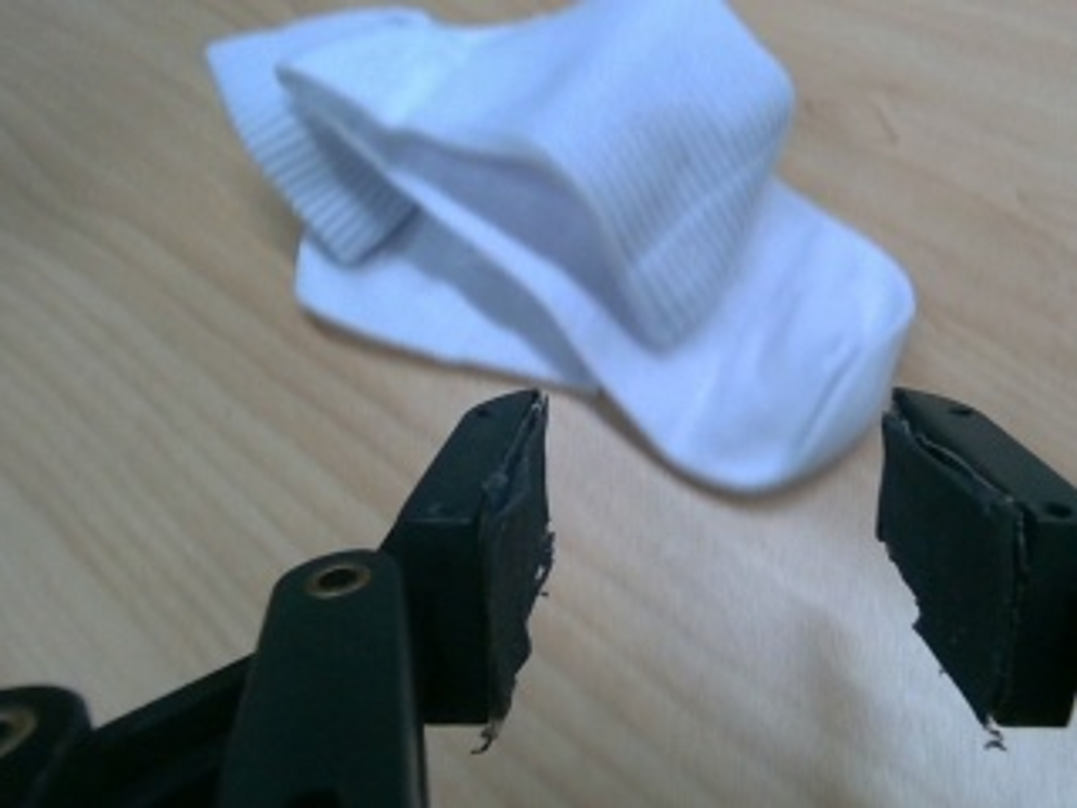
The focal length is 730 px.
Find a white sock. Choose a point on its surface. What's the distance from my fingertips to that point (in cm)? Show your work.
Where the fingertips would meet: at (709, 446), depth ~ 11.2 cm
White sock: at (577, 126), depth ~ 16.4 cm
Forward = object depth - fingertip depth = 16.4 - 11.2 = 5.2 cm
Right of the fingertips ~ -2.6 cm
Down from the fingertips ~ -6.9 cm
Total distance = sqrt(forward**2 + right**2 + down**2) = sqrt(5.2**2 + (-2.6)**2 + (-6.9)**2) = 9.0 cm
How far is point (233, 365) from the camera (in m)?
0.21
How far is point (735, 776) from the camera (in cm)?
14.2
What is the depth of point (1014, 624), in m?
0.07
